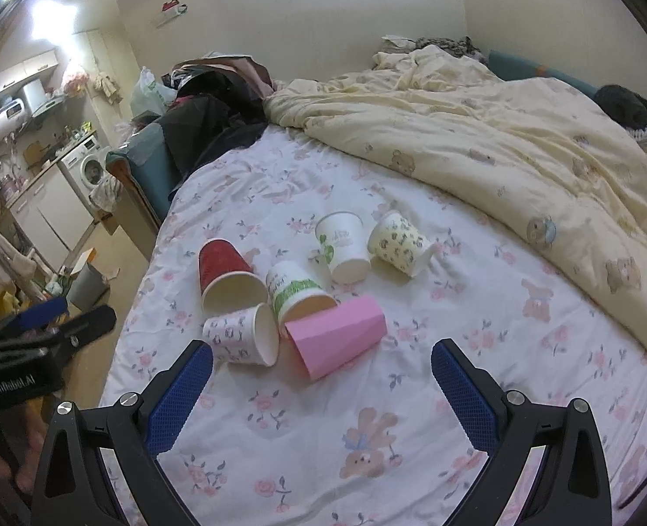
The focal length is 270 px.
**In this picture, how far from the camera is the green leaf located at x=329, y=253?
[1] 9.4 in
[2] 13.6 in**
[2] 13.6 in

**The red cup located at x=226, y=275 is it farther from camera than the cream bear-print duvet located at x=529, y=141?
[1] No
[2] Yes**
[1] No

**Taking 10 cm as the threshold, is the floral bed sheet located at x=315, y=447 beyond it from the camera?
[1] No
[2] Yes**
[2] Yes

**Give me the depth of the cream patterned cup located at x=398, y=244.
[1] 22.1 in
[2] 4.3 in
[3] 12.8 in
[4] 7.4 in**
[3] 12.8 in

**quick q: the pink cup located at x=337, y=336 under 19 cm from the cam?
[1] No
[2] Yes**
[1] No

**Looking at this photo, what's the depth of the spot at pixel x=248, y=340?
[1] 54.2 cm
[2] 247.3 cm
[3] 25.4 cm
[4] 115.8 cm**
[3] 25.4 cm

